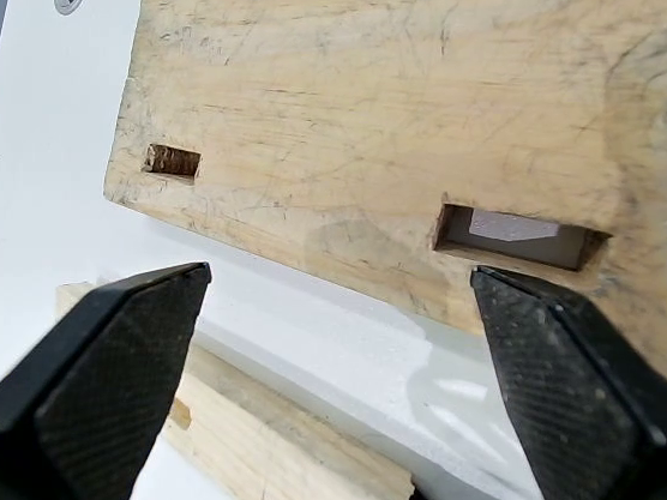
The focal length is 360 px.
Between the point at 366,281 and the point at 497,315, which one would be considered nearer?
the point at 497,315

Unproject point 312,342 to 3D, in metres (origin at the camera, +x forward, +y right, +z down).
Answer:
(0.153, -0.009, 0.039)

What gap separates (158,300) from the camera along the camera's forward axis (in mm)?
77

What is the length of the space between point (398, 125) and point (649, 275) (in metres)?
0.074

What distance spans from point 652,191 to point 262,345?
0.148 m

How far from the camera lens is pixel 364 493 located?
4.68 inches

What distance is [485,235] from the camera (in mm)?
105

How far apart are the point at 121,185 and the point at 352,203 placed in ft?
0.434

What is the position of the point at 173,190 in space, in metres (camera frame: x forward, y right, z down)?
(0.165, -0.071, -0.026)

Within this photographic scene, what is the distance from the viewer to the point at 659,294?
0.255 ft

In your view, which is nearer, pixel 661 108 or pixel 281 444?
pixel 661 108

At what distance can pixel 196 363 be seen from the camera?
6.61 inches

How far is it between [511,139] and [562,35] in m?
0.027

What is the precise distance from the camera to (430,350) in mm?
128

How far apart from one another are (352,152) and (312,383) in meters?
0.095

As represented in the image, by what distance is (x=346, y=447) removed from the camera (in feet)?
0.445

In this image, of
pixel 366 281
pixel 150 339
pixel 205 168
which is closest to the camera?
pixel 150 339

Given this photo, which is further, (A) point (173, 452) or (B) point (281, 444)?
(A) point (173, 452)

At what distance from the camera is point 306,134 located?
128 millimetres

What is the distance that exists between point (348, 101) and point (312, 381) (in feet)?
0.361

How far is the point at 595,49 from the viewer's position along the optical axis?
0.279 feet

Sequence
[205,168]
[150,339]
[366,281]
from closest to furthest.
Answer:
[150,339] → [366,281] → [205,168]

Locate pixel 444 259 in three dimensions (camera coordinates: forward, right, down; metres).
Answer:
(0.102, 0.032, 0.003)
